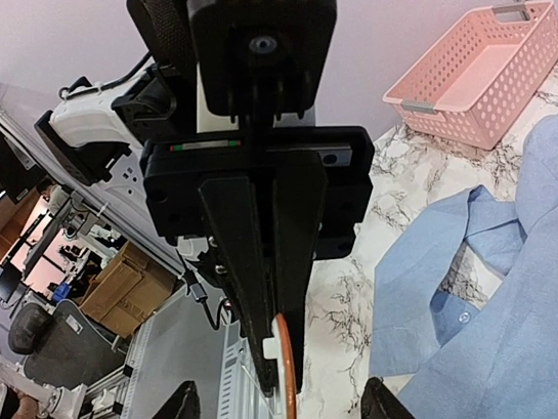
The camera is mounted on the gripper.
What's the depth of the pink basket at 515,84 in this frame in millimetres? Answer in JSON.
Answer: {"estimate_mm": 380}
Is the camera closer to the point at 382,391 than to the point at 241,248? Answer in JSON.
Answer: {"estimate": true}
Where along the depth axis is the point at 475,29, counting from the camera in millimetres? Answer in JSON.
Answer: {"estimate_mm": 548}
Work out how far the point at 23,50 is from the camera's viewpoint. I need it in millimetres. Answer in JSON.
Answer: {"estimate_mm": 532}
